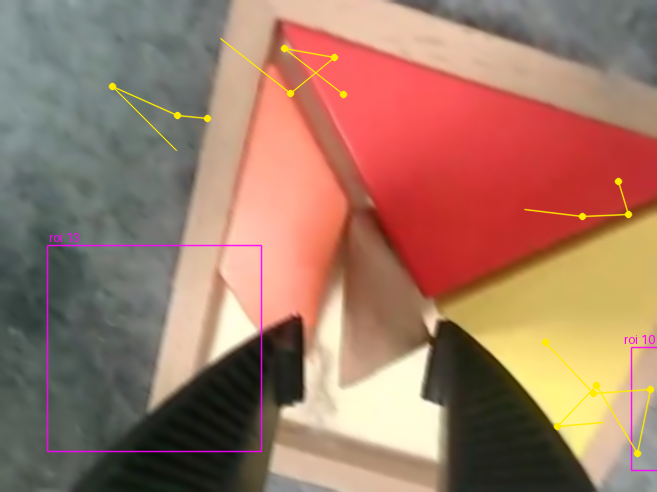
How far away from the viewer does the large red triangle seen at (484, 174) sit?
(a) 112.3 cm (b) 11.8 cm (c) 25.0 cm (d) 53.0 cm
b
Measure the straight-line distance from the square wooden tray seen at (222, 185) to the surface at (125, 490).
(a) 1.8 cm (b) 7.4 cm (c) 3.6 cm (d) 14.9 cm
b
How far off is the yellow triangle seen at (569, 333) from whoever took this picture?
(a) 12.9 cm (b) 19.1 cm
a
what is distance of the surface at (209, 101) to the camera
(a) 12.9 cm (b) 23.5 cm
a
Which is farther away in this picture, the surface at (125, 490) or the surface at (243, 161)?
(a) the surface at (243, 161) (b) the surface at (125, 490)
a
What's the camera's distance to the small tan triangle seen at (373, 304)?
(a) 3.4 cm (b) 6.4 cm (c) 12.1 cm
c
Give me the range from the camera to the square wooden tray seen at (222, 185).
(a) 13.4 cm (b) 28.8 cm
a
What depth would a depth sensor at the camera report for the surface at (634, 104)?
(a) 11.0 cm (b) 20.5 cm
a
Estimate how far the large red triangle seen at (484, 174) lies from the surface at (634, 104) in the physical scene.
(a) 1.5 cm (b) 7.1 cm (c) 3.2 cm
c
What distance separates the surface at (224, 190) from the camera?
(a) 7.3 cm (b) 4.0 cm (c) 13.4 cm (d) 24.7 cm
c
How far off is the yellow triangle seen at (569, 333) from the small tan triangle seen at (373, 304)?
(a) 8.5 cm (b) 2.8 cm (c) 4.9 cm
c
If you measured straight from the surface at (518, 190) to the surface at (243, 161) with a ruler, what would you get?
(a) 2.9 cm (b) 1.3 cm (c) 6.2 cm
c
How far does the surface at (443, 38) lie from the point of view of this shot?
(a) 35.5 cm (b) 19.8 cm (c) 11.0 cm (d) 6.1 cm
c
